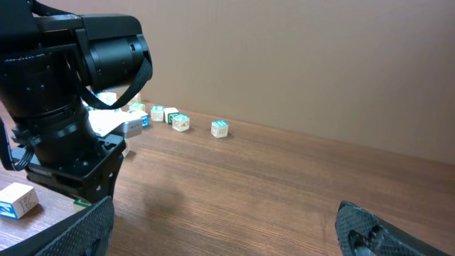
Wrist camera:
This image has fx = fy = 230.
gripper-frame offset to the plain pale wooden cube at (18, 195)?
0.261 m left, 0.126 m down, 0.152 m forward.
